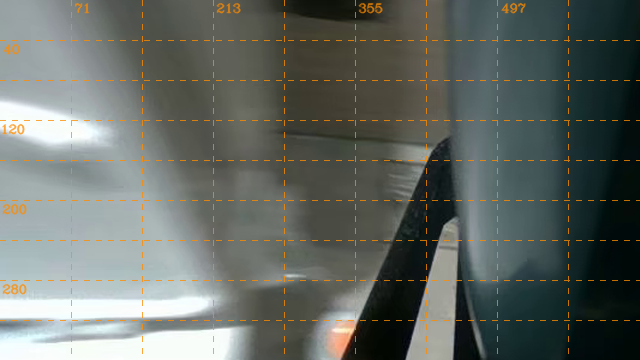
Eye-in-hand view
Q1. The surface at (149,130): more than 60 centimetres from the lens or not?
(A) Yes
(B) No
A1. B

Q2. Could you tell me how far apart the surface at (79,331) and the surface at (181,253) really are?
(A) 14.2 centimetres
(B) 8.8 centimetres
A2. B

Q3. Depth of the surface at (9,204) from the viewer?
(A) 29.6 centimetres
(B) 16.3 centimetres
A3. A

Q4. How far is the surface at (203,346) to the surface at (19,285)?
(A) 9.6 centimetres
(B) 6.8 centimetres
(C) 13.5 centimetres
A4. A

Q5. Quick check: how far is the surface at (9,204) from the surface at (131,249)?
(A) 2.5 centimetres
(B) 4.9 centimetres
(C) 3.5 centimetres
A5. B

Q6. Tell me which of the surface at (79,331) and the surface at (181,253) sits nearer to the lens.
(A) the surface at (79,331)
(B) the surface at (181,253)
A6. B

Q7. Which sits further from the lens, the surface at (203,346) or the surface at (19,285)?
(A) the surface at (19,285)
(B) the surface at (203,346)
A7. B

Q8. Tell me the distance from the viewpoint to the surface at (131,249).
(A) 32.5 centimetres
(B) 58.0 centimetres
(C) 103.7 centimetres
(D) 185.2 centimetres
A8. A

